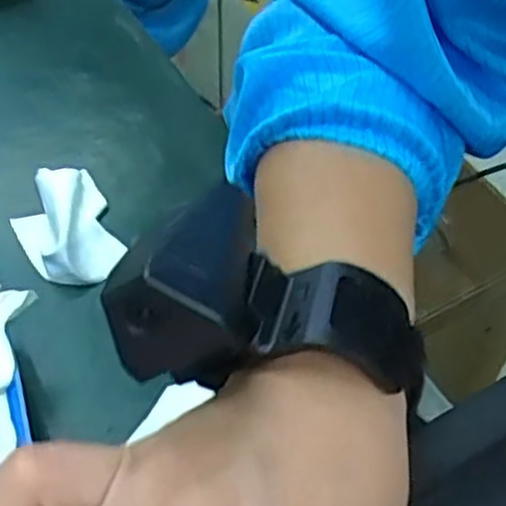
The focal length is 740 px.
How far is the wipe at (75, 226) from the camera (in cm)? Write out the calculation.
Edges: (38, 170), (102, 282)
True size ≈ 7.6 cm
Apparent size = √((102 − 38)² + (282 − 170)²) = 129 px
Distance from the camera = focal length × true size / apparent size = 740 × 7.6 / 129 = 43.6 cm
